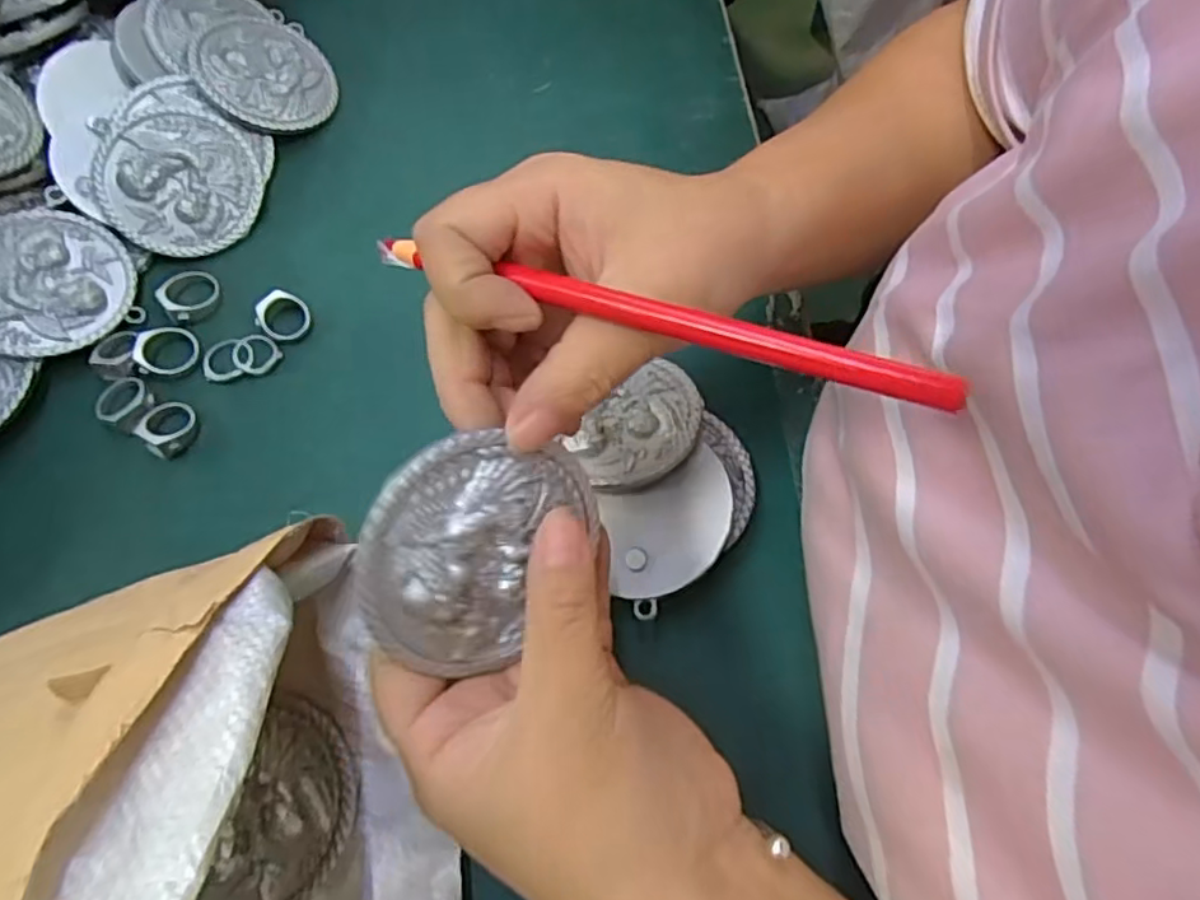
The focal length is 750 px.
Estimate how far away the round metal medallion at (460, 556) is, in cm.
21.4
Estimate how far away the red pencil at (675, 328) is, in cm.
20.1
